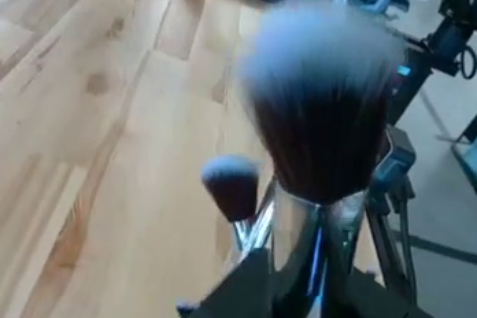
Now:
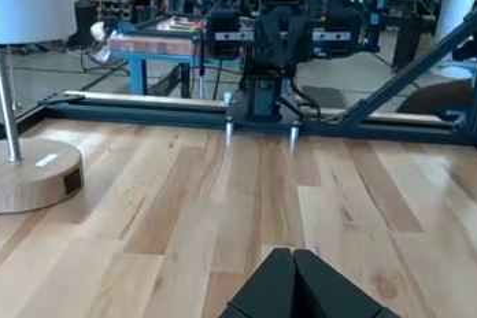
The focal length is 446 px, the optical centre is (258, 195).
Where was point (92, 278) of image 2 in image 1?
out of view
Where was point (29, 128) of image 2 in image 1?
out of view
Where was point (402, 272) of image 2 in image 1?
[128, 79]
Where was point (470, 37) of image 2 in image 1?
out of view
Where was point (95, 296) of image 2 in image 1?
out of view
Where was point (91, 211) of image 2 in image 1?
out of view
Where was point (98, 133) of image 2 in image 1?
out of view
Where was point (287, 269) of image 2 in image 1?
on the gripper
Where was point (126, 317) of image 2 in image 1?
out of view
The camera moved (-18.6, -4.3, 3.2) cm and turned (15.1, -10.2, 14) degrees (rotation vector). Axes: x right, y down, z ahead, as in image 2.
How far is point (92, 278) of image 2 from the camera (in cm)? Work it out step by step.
Same point in image 1: out of view, so can't triangulate
Depth by eye ≈ 36.8 cm
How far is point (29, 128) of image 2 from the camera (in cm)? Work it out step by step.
Same point in image 1: out of view, so can't triangulate
Depth by eye ≈ 68.9 cm
